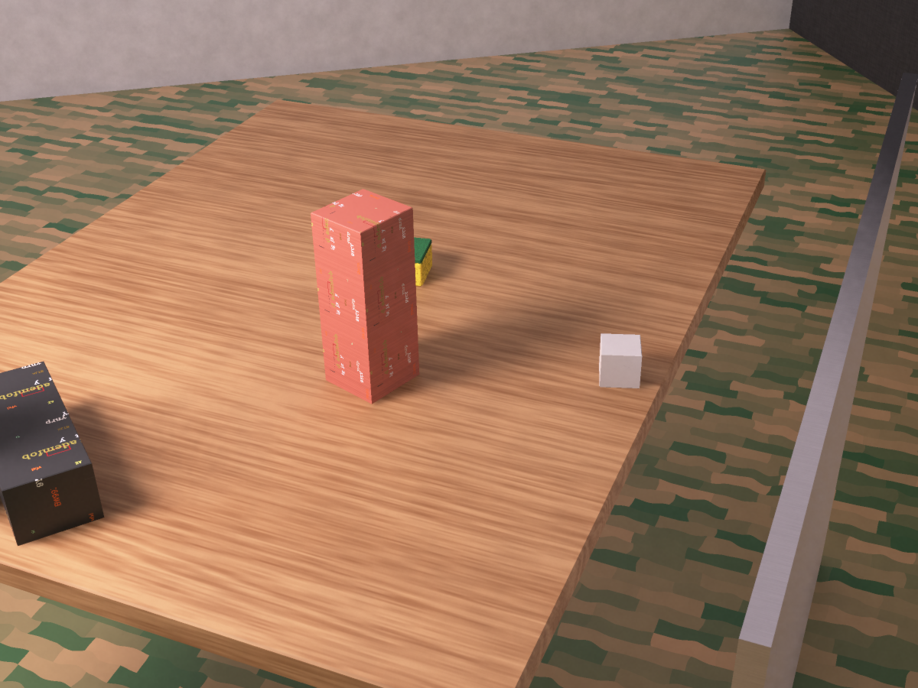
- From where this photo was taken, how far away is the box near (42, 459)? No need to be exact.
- Roughly 1.1 m
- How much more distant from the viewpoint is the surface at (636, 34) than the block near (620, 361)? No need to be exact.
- Roughly 3.2 m
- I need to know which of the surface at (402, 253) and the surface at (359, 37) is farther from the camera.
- The surface at (359, 37)
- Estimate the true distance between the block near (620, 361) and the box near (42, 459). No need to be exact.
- Roughly 0.6 m
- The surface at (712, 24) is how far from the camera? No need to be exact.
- Roughly 4.5 m
